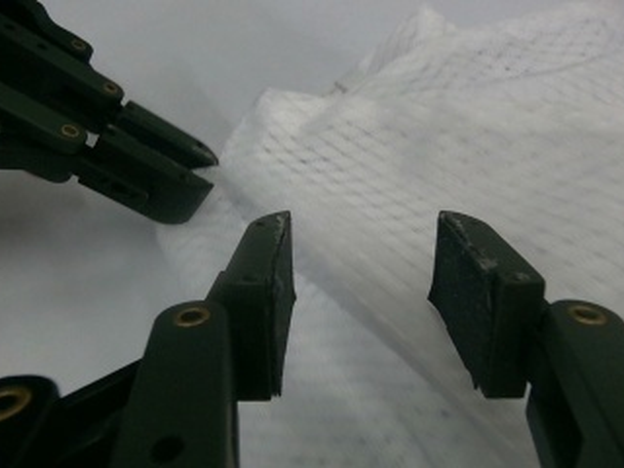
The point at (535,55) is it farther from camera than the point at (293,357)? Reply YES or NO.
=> YES
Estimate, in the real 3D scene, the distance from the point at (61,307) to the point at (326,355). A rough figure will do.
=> 11 cm
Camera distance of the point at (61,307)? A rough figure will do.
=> 18 cm
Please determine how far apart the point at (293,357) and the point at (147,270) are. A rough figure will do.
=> 8 cm
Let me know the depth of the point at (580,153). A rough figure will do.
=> 16 cm
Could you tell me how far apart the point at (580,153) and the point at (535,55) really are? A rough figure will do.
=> 6 cm
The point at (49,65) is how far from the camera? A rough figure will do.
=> 16 cm
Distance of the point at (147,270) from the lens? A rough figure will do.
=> 18 cm
